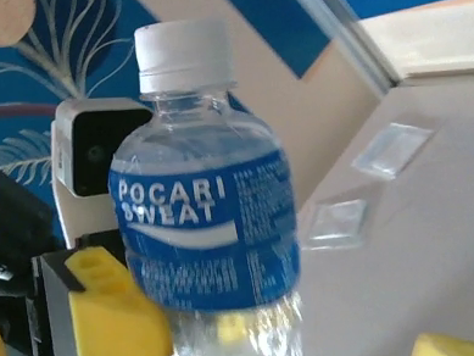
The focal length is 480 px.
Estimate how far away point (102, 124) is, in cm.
21.2
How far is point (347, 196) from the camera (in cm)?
76.0
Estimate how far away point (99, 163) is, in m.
0.217
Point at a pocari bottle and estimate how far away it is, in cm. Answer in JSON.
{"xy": [199, 178], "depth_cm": 14.0}
